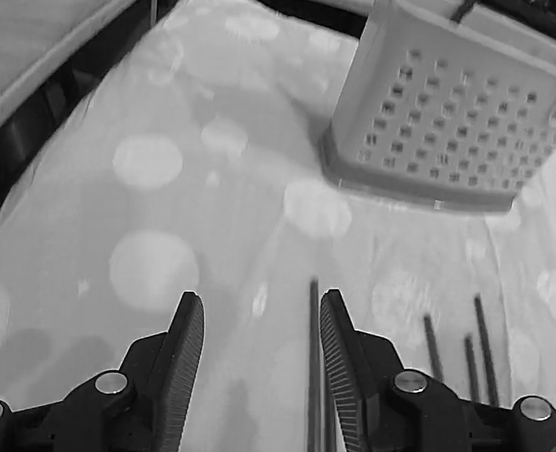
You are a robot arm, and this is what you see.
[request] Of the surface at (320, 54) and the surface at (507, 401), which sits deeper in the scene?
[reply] surface at (320, 54)
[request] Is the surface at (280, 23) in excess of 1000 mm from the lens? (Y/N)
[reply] N
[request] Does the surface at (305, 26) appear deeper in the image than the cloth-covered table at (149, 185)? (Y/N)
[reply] Y
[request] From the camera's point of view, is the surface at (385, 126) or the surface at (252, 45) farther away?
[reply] surface at (252, 45)
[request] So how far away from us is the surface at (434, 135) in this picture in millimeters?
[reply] 272
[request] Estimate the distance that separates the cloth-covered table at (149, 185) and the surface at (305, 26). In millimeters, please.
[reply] 301
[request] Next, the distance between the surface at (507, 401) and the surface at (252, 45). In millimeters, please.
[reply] 388
